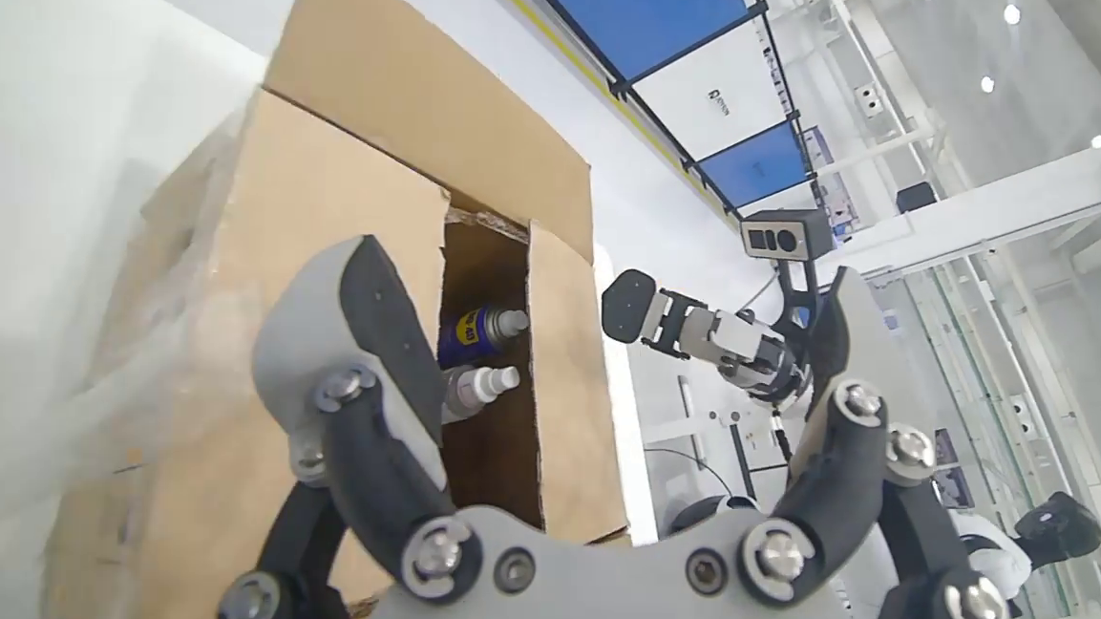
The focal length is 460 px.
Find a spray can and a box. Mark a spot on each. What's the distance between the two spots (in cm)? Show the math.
Spray can: at (483, 331), depth ≈ 39.2 cm
Box: at (377, 128), depth ≈ 27.7 cm
Difference in the image plane ≈ 15.0 cm
Depth difference = 39.2 - 27.7 = 11.5 cm
Straight-line distance = sqrt(difference in the image plane^2 + depth difference^2) = sqrt(15.0^2 + 11.5^2) = 18.9 cm
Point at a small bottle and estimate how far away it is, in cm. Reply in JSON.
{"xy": [471, 387], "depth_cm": 32.8}
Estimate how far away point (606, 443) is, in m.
0.370
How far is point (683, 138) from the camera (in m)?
4.135
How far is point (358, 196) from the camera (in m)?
0.249
